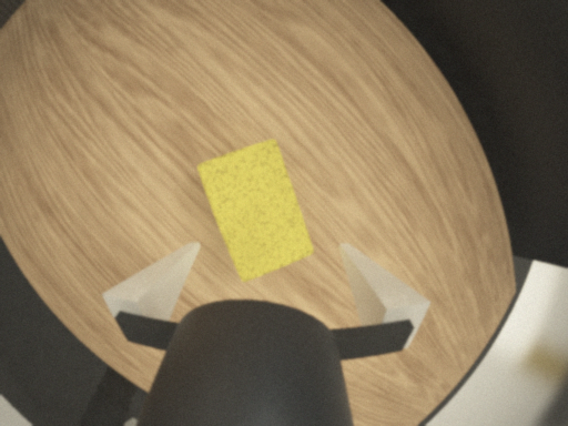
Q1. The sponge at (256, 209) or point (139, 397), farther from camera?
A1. Point (139, 397) is the farther one.

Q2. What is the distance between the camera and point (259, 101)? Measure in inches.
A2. Depth: 8.2 in.

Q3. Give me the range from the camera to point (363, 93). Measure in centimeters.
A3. Around 23.5 cm.

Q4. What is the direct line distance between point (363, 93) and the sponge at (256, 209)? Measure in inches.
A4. That's roughly 7.4 in.

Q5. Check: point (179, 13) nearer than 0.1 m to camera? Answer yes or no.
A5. No

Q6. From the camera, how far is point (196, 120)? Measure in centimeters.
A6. About 19.7 cm from the camera.

